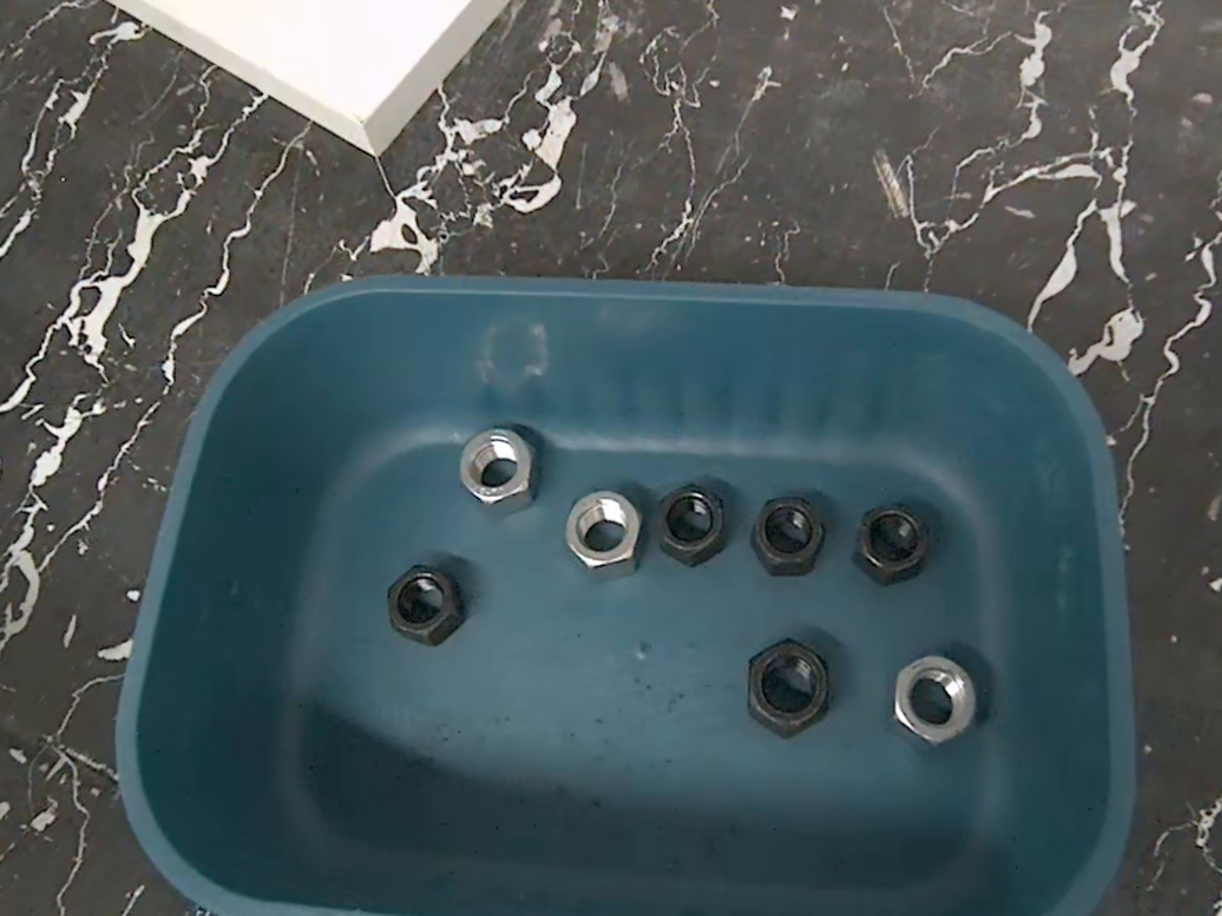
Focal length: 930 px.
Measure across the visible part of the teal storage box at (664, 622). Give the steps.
Actual span ≈ 24.5 cm
Opposite edges: (148, 580), (1129, 660)
Span in the image = √((1129 - 148)² + (660 - 580)²) = 984 px
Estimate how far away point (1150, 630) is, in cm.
28.7
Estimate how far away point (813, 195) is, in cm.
34.5
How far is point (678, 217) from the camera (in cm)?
34.6
